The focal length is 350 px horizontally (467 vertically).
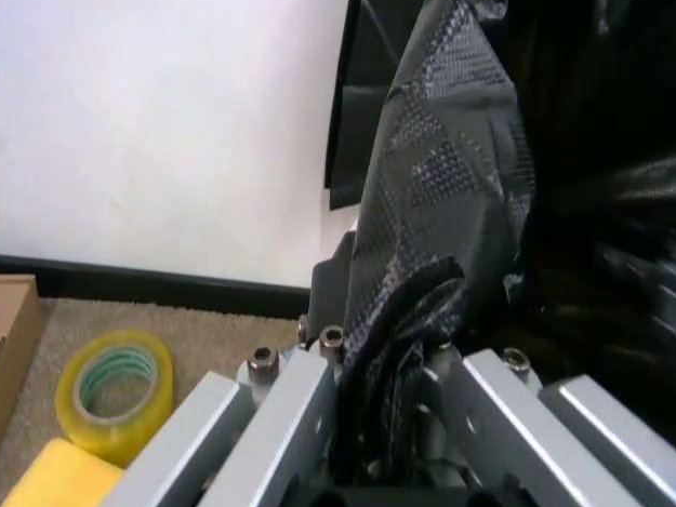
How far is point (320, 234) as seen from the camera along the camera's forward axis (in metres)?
0.583

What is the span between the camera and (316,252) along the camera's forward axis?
591 millimetres

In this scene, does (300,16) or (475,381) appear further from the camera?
(300,16)

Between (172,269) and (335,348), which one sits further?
(172,269)

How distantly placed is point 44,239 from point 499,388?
2.162ft

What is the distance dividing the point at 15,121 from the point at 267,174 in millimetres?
319

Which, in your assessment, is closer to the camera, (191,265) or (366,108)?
(366,108)

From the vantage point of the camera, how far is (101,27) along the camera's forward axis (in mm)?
395

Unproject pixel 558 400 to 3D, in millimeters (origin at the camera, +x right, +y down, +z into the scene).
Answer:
(49, 25, 78)

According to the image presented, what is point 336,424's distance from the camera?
9.6 cm

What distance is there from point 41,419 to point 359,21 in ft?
1.613

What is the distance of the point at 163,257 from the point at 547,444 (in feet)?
1.929

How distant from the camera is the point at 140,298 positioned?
53.0cm

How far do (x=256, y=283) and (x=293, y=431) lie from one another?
517mm

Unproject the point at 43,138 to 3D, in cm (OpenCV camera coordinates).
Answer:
(-38.7, -11.3, 45.0)

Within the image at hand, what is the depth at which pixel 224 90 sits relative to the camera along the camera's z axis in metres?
0.449

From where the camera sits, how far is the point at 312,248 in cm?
59.2

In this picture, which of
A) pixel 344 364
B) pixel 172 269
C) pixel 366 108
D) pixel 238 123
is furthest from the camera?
pixel 172 269

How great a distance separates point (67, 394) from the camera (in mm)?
395

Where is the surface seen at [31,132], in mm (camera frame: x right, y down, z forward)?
(-397, -118, 444)

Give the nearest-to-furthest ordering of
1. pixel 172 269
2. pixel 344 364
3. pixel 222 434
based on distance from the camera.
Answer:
pixel 222 434, pixel 344 364, pixel 172 269

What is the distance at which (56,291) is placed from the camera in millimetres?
511

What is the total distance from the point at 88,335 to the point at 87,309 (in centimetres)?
4.2
